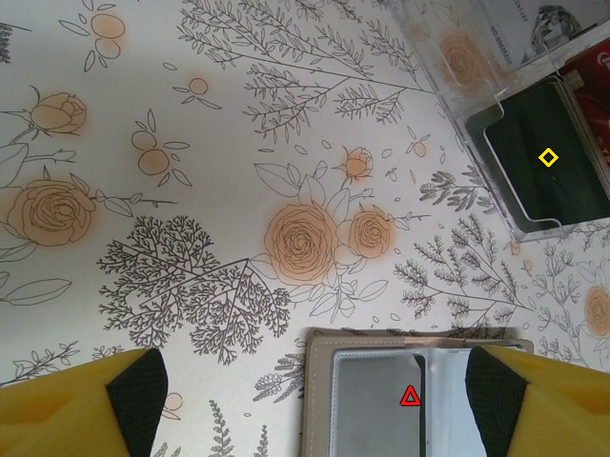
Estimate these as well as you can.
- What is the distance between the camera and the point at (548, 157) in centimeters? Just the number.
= 21.2
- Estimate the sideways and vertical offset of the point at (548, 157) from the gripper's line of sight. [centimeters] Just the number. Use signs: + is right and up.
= +13.6, +1.6
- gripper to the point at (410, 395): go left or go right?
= right
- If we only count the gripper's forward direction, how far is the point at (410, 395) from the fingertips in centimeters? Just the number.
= 6.8
